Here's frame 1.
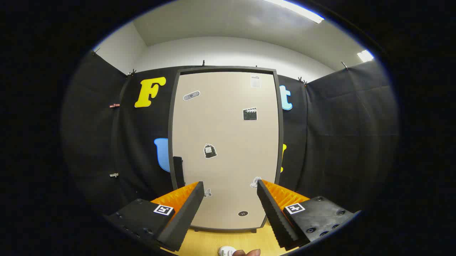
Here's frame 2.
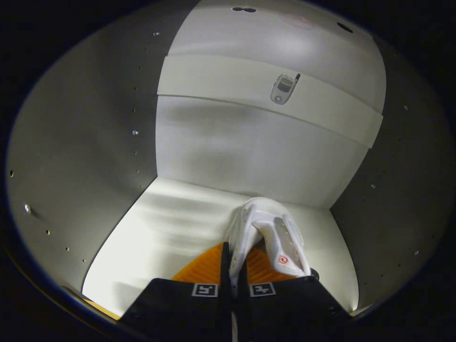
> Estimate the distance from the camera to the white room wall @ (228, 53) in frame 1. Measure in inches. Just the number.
35.0
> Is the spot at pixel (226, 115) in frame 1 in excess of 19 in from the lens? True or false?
False
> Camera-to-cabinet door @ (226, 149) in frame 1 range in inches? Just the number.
13.3
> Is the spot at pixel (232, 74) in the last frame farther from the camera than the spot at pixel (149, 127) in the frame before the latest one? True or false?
False
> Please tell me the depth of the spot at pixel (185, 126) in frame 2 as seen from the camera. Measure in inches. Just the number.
8.2
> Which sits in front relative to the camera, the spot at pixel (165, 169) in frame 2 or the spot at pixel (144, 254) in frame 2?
spot at pixel (144, 254) in frame 2
